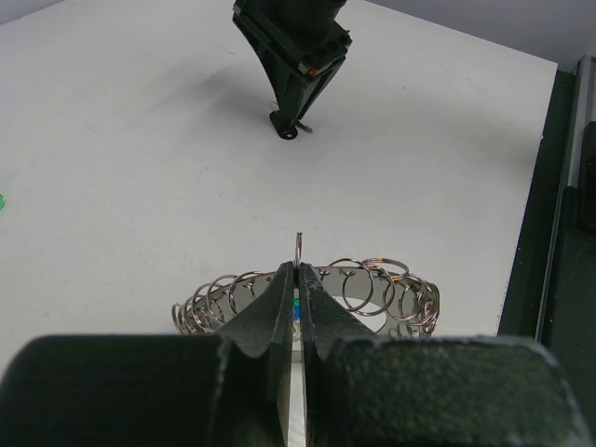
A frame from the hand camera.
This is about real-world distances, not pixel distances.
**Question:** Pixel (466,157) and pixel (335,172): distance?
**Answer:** 15.8 centimeters

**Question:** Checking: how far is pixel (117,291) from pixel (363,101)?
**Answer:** 35.5 centimeters

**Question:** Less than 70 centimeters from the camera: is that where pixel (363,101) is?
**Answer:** yes

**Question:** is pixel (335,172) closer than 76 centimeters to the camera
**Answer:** yes

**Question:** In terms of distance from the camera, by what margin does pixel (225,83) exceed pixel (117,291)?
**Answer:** 17.7 centimeters

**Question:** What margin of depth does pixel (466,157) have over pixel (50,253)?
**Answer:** 11.8 centimeters

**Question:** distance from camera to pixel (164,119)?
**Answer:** 40.7 centimeters

